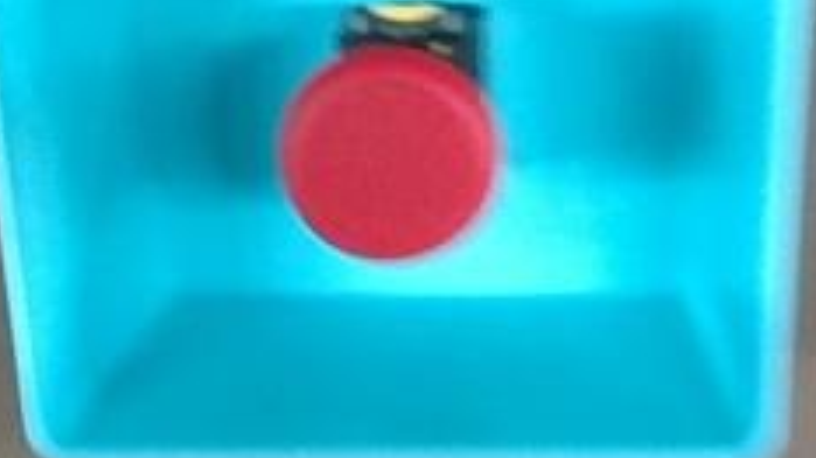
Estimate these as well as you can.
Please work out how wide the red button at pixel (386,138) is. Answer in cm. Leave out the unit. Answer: 3.6
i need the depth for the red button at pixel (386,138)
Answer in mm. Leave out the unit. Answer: 224
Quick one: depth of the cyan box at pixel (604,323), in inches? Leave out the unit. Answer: 12.1
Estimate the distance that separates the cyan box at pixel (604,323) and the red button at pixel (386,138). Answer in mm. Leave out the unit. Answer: 100
